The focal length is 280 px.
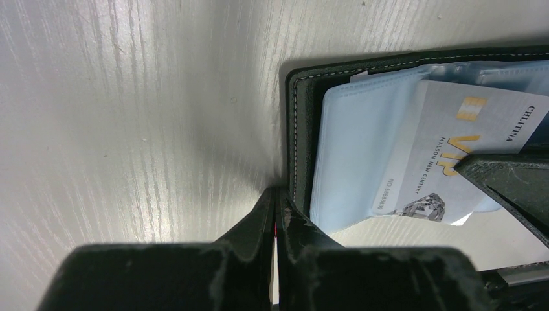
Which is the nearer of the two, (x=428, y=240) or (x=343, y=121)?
(x=343, y=121)

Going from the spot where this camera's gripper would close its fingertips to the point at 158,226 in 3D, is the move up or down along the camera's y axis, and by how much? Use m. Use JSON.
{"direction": "down", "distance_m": 0.018}

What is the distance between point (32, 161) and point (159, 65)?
6.6cm

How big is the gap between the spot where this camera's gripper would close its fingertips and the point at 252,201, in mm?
14

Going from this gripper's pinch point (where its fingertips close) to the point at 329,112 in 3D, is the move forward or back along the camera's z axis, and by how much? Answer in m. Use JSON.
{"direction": "back", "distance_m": 0.032}

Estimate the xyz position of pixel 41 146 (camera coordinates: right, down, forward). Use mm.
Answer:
(-91, -4, 105)

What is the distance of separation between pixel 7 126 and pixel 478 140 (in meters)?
0.194

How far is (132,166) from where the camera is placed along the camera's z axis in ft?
0.394

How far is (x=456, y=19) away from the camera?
11.1 cm

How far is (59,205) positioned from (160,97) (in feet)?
0.237

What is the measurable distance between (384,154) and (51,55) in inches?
5.53

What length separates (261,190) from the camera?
0.147 meters

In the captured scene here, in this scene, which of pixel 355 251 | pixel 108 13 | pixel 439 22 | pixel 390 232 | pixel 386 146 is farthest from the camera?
pixel 390 232

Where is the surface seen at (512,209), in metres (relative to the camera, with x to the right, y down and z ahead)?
(0.113, 0.026, 0.134)

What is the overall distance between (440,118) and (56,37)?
151mm

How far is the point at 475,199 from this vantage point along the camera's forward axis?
0.157 metres

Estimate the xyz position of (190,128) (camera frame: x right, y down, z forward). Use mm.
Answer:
(-36, -11, 115)

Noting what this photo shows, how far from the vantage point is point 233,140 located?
12.4 cm

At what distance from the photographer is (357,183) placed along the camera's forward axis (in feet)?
0.491

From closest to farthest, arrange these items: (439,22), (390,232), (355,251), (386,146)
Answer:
(355,251)
(439,22)
(386,146)
(390,232)

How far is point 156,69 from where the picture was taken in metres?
0.098

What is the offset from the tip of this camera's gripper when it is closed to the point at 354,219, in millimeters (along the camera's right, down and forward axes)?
(48, 20, 20)

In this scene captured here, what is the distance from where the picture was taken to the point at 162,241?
15.4 cm

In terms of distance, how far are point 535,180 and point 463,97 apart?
51 millimetres

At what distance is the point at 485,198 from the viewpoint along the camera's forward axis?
0.513ft

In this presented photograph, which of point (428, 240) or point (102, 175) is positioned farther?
point (428, 240)

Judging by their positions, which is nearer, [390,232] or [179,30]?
[179,30]
